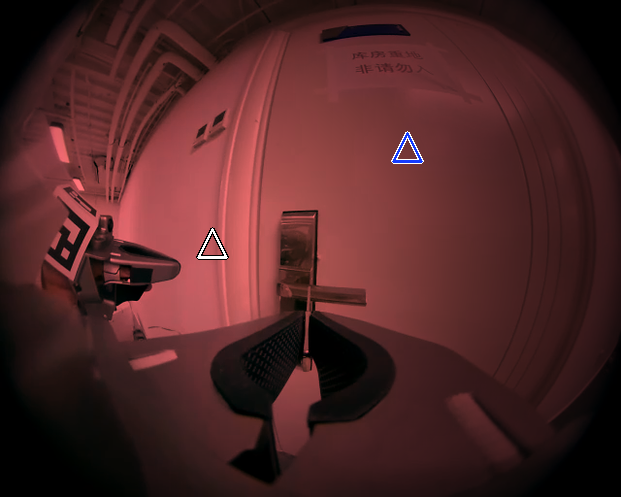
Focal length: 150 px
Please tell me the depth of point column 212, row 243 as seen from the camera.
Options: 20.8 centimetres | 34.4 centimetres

34.4 centimetres

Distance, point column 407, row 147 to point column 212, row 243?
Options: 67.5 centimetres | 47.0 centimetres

47.0 centimetres

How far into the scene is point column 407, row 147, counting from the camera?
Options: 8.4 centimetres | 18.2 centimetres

18.2 centimetres

